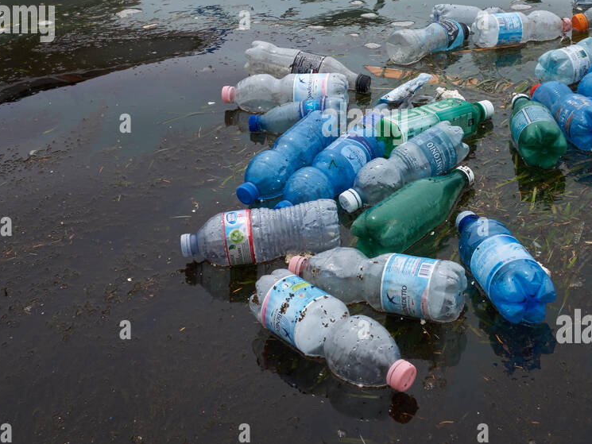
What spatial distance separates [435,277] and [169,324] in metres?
0.95

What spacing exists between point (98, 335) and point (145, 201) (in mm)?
790

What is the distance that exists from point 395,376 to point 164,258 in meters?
1.13

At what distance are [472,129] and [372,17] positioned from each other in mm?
1743

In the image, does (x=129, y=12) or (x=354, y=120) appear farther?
(x=129, y=12)

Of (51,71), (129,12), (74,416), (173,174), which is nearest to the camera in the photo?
(74,416)

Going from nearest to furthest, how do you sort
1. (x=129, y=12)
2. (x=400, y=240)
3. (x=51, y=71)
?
1. (x=400, y=240)
2. (x=51, y=71)
3. (x=129, y=12)

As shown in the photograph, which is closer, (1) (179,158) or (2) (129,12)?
(1) (179,158)

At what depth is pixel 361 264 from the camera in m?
2.41

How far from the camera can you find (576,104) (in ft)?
9.86

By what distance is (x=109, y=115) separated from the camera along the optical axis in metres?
3.71

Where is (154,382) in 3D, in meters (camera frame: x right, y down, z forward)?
(-0.44, 0.51, 2.19)

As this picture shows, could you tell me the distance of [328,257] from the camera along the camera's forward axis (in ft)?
8.13

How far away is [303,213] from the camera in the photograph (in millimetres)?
2686

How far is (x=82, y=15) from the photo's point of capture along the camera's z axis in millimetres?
5055

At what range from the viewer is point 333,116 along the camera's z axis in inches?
127

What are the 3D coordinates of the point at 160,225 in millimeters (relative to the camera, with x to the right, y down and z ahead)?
(-571, 11, 2858)

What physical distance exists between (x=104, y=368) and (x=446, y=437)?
113 cm

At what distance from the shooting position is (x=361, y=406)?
2055 millimetres

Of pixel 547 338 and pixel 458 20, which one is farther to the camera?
pixel 458 20

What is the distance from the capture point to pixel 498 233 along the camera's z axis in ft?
8.14

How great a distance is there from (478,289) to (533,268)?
0.24 m

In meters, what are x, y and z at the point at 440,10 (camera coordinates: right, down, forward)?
(1.02, -1.49, 4.41)
